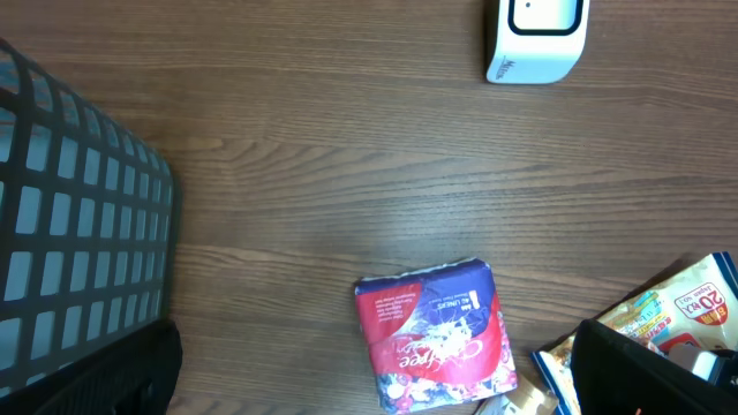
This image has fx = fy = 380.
[request] How far must you still advance to be level with the snack bag located at (429, 309) (centimeters)?
[reply] 20.2
[request] In this wrist-cam shot, is the snack bag located at (429, 309) right of the fingers?
[reply] Yes
